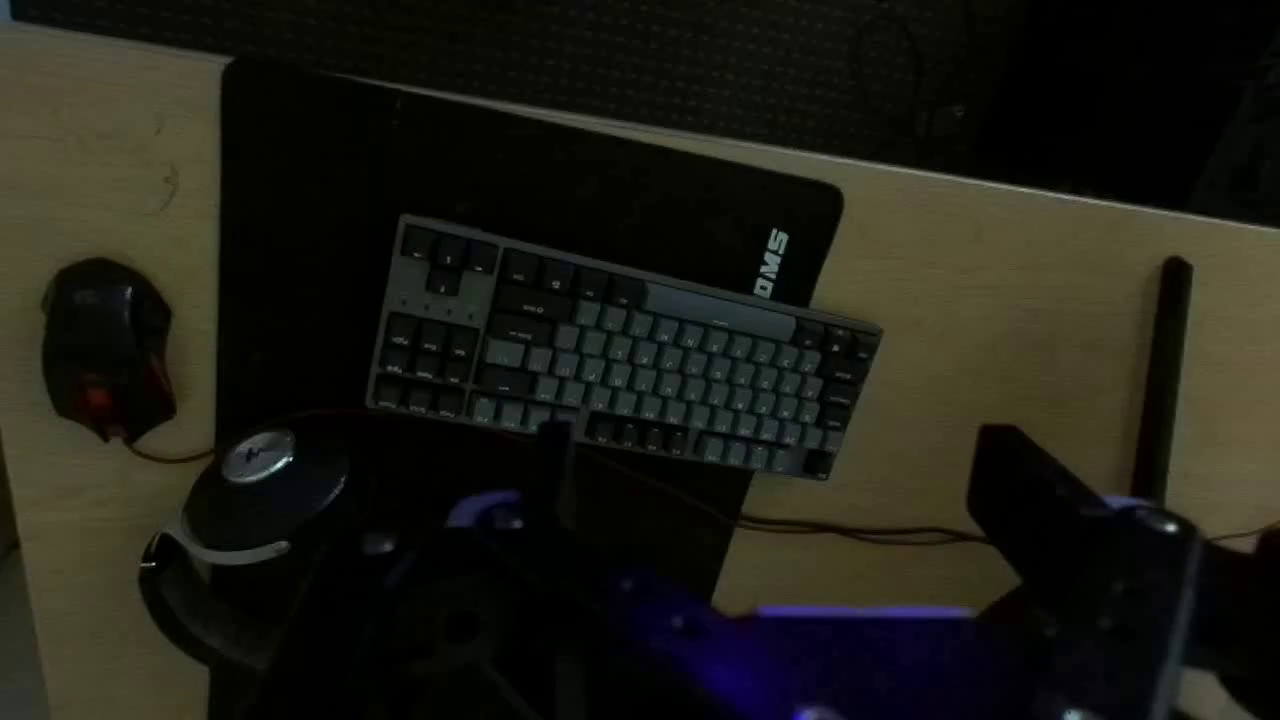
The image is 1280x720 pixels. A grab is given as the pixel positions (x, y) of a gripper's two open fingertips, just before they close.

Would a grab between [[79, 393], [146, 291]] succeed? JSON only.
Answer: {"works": false, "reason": "too_narrow"}

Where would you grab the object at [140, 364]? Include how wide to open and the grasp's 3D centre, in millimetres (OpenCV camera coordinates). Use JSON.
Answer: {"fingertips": [[36, 356], [184, 356]], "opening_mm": 84, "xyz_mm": [-338, -4, 469]}

